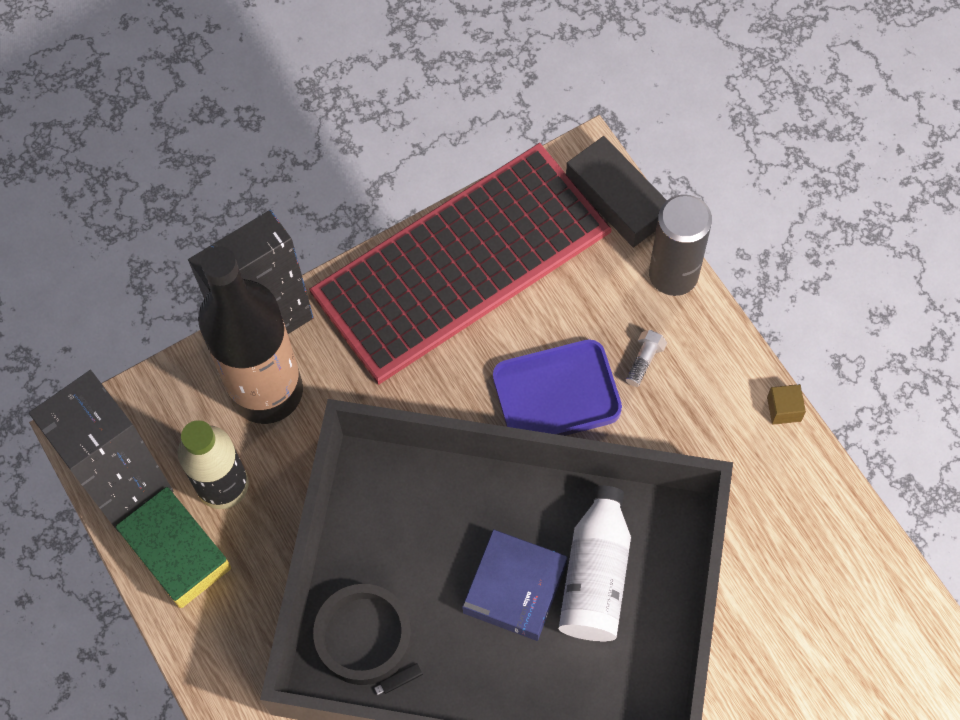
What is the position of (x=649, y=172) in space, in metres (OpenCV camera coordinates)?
(0.283, -0.313, 2.760)

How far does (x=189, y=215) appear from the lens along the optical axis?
274.6cm

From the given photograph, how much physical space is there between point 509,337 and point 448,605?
0.293 metres

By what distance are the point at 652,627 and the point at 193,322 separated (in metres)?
1.278

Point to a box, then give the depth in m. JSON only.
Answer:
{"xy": [515, 585], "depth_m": 1.596}

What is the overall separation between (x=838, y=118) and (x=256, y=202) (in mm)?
989

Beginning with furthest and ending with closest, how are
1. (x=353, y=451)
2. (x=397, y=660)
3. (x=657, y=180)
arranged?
1. (x=657, y=180)
2. (x=353, y=451)
3. (x=397, y=660)

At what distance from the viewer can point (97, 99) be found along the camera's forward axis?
111.65 inches

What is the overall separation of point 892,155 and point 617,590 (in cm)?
142.8

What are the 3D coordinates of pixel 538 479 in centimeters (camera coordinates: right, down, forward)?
(5.9, 12.0, 166.7)

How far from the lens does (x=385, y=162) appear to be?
2.777 meters

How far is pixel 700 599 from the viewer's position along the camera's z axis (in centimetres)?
160.4

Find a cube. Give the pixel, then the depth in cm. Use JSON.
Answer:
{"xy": [786, 404], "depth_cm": 166.3}

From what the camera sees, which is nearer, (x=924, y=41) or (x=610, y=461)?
(x=610, y=461)

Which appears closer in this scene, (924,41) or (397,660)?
(397,660)

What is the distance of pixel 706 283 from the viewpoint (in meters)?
1.750

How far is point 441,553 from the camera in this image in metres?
1.639

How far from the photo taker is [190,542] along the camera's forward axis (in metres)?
1.614

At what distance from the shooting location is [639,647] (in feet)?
5.245
